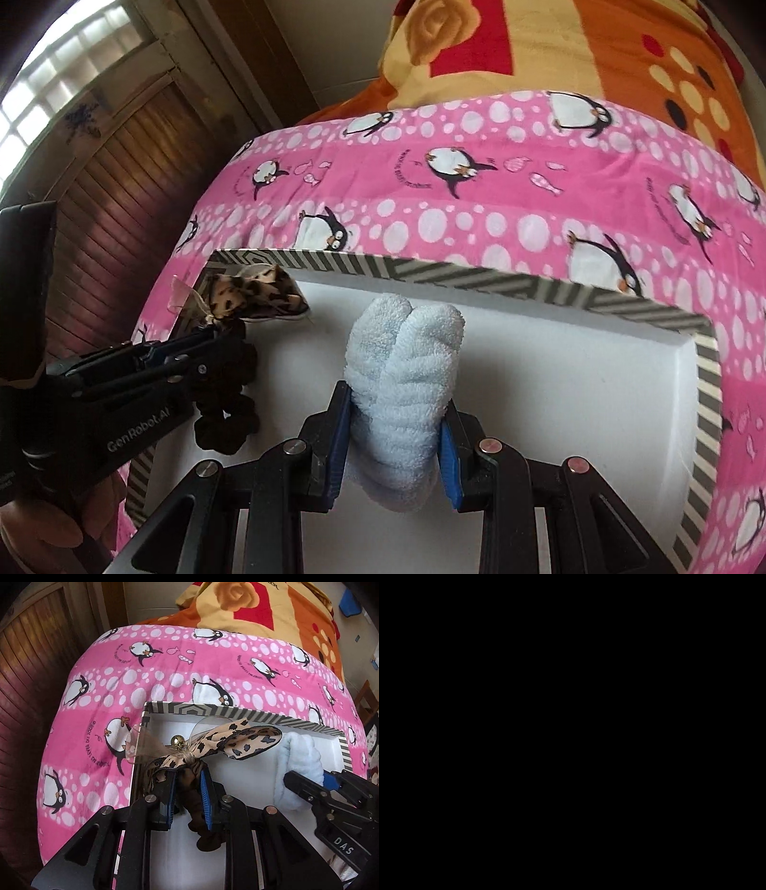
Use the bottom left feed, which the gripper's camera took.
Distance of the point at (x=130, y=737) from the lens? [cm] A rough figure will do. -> 11 cm
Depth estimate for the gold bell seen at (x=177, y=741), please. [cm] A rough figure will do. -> 14 cm
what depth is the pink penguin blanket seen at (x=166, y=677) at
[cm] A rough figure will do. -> 17 cm
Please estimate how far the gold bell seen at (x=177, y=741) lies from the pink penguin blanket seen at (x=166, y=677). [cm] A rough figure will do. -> 9 cm
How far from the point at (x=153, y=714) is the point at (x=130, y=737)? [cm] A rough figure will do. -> 4 cm
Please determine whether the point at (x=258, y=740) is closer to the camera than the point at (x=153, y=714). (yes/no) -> yes
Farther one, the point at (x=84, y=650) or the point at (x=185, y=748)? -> the point at (x=84, y=650)
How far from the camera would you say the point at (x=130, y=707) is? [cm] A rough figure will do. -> 15 cm
